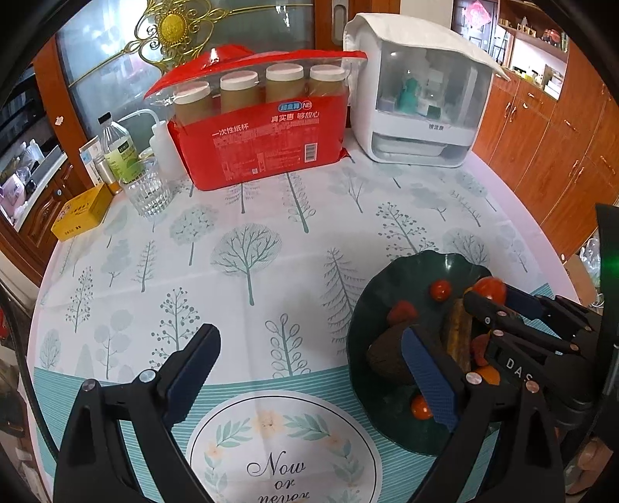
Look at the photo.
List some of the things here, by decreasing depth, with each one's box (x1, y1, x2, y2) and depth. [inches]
1. white plastic bottle: [150, 121, 187, 181], 15.0 in
2. clear glass cup: [120, 157, 172, 217], 13.6 in
3. red paper cup package: [145, 45, 366, 190], 10.8 in
4. brown elongated fruit: [441, 298, 472, 373], 7.7 in
5. brown elongated fruit: [366, 322, 414, 385], 7.4 in
6. dark green plate: [347, 250, 491, 455], 7.3 in

